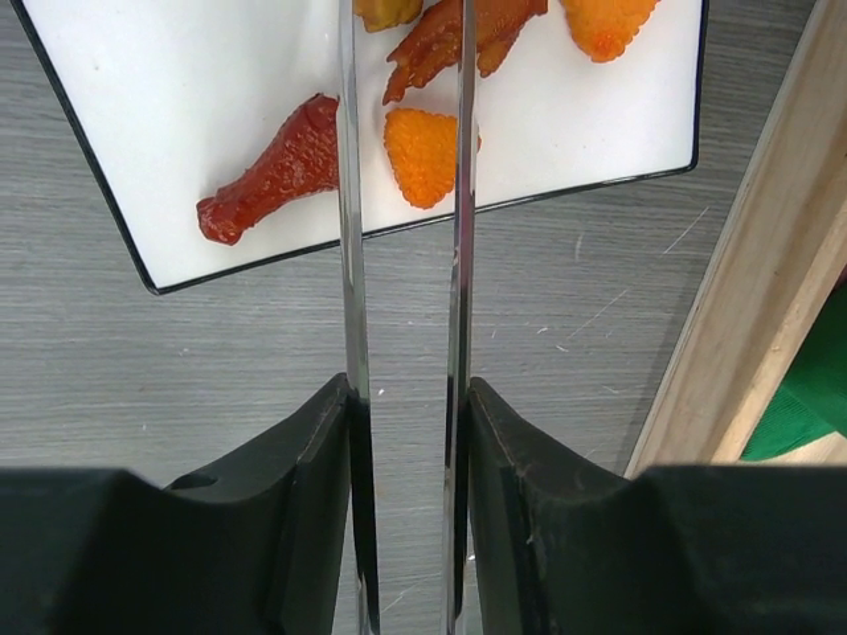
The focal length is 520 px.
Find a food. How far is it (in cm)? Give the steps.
Pixel: (298, 166)
Endpoints: (220, 241), (335, 130)
Span in the image = √((335 - 220)² + (241 - 130)²) = 160 px
Physical span ≈ 5.3 cm
Distance = focal length × physical span / span in the image = 520 × 5.3 / 160 = 17.2 cm
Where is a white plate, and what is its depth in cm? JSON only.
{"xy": [178, 89], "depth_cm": 16.2}
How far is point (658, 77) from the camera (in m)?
0.186
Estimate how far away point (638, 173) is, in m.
0.203
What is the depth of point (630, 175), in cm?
20.2
